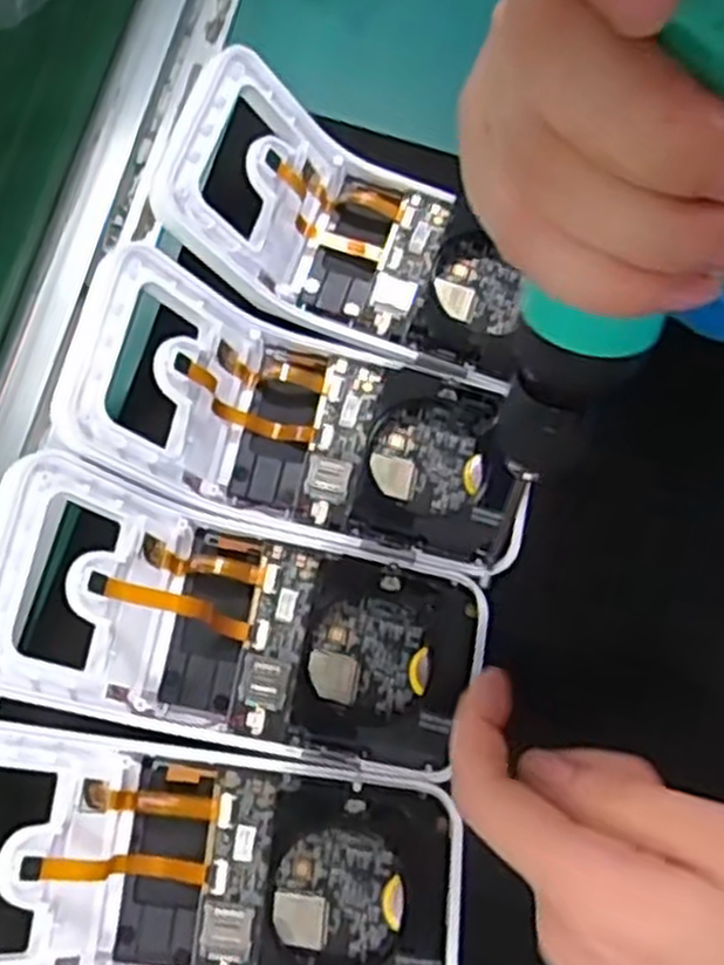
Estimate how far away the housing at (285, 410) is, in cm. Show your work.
Endpoints: (71, 337), (520, 532)
Real size ≈ 17.9 cm
Size in pixels = √((520 − 71)² + (532 − 337)²) = 490 px
Focal length ≈ 910 px
Distance from the camera = focal length × real size ÷ size in pixels = 910 × 17.9 ÷ 490 = 33.2 cm
